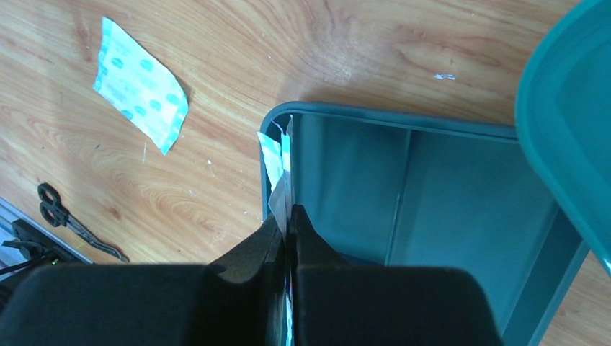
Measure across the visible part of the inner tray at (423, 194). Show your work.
Real size ≈ 15.5 cm
Opposite edges: (275, 108), (576, 272)
Apparent size = √((576 - 275)² + (272 - 108)²) = 343 px
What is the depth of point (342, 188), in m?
0.195
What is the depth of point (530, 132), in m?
0.069
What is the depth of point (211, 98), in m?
0.212
